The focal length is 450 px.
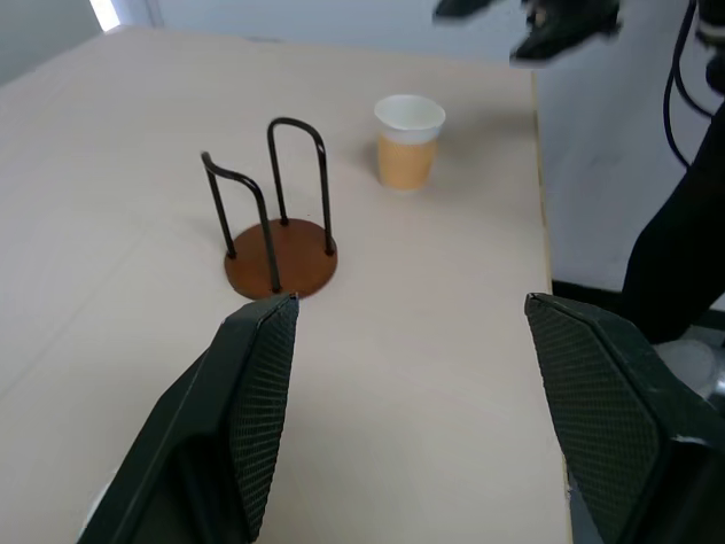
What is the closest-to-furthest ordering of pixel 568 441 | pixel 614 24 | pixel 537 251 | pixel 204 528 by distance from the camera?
pixel 204 528 < pixel 568 441 < pixel 614 24 < pixel 537 251

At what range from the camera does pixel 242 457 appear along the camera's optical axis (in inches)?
2.59

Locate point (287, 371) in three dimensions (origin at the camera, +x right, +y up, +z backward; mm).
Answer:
(-15, -20, -92)

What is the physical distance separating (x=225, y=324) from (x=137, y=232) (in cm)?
41.6

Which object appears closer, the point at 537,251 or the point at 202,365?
the point at 202,365

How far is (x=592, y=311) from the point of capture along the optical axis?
0.271 feet

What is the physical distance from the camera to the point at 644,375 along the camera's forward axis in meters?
0.066

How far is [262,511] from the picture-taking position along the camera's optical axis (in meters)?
0.074

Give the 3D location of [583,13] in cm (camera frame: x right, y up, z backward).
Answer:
(14.6, 17.2, -29.5)

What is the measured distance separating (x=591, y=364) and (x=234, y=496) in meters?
0.060

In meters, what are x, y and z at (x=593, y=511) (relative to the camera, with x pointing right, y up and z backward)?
(0.039, -0.041, -0.076)

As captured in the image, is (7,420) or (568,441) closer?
(568,441)

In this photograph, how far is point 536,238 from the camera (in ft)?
1.435

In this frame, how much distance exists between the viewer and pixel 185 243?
42.9 cm

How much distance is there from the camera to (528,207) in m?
0.466

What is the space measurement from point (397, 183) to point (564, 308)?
1.323 ft

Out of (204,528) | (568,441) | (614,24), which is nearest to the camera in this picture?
(204,528)

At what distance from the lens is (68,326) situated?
37.0cm

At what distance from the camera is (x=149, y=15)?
3.013 ft

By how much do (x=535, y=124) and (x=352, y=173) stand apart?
0.834 ft

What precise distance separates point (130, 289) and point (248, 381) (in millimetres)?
377

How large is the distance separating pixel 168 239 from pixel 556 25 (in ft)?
1.219

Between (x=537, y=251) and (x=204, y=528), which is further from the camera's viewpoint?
(x=537, y=251)
